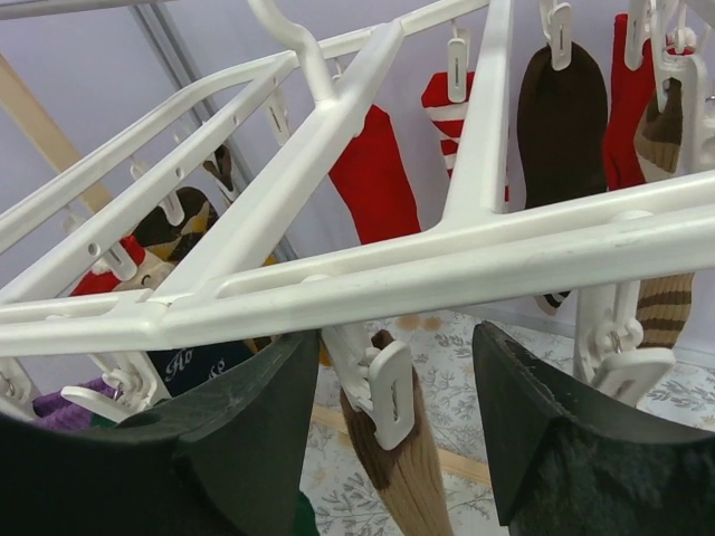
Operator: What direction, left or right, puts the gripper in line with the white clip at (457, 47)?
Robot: right
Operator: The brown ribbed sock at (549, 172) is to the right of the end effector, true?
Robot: yes
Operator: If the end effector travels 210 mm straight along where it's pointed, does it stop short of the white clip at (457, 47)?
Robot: yes
